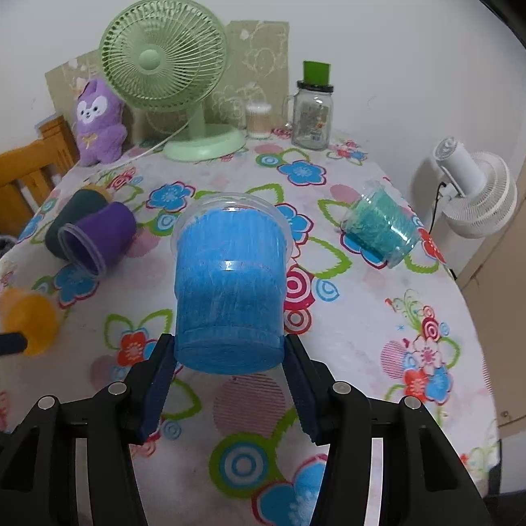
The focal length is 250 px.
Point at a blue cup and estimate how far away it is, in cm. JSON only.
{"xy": [229, 283], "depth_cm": 11.0}
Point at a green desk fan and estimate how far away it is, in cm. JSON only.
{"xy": [170, 77], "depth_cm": 27.5}
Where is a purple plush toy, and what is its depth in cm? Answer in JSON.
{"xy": [100, 121], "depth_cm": 41.6}
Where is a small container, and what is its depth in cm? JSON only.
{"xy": [257, 119], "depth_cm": 45.0}
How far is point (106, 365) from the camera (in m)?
0.21
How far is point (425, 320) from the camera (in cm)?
20.6
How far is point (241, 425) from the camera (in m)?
0.17
